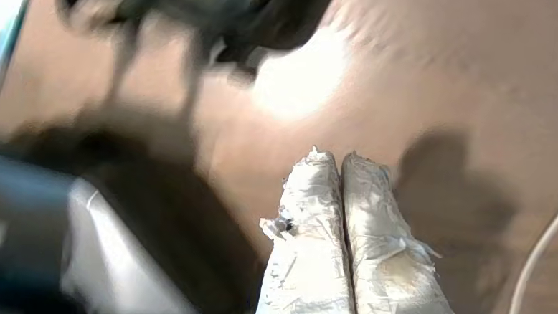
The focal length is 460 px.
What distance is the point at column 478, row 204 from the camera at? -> About 58.8 cm
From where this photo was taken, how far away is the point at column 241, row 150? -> About 62.7 cm
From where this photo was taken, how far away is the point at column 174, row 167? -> About 64.3 cm
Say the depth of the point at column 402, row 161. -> About 59.7 cm
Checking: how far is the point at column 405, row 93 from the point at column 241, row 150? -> About 22.5 cm
